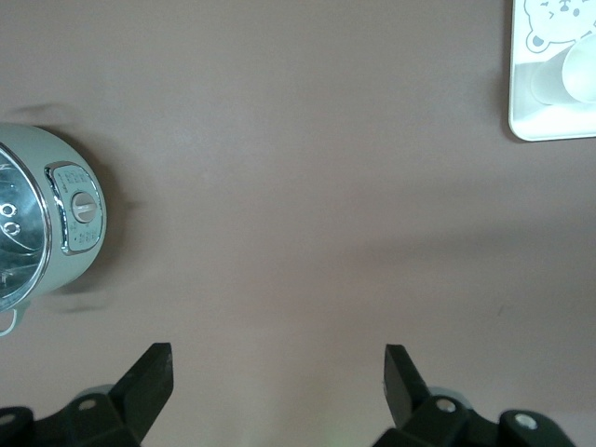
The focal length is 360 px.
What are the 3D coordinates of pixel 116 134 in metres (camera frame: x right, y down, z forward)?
(-0.274, -0.138, 0.533)

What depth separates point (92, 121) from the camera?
0.53 meters

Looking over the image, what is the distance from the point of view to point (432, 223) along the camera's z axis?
53.7 cm

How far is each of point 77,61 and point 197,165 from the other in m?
0.22

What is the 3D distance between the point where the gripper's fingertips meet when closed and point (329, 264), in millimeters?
396

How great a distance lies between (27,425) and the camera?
3.86 inches

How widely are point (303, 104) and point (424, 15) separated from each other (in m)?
0.20

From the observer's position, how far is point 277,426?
0.62 m

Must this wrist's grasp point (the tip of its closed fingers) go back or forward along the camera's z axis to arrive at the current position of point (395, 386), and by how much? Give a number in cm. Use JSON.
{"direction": "back", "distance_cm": 3.0}

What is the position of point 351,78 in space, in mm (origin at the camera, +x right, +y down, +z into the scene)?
(71, -209, 504)

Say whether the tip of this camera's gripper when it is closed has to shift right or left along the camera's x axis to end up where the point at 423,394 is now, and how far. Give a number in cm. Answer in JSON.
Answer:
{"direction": "right", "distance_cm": 5.0}

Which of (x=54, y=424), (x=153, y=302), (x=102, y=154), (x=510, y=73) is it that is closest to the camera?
(x=54, y=424)

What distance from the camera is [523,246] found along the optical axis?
21.18 inches

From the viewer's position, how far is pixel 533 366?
574 millimetres

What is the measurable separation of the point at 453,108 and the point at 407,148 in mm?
83

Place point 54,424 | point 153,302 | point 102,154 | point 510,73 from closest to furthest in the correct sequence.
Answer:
point 54,424, point 510,73, point 102,154, point 153,302

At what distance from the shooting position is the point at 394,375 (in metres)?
0.14

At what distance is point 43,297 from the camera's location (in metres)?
0.59

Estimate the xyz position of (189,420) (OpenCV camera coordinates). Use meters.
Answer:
(-0.194, 0.335, 0.622)

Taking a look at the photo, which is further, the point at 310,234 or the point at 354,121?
the point at 310,234

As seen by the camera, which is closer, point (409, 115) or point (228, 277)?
point (409, 115)

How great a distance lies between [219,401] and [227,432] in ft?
0.20

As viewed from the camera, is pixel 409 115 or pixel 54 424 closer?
pixel 54 424

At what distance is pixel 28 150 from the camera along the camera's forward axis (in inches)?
17.03

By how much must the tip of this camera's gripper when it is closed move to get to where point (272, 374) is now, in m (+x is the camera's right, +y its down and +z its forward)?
(-0.037, 0.182, 0.433)

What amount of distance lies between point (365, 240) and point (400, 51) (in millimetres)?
271

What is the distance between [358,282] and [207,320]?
252 millimetres
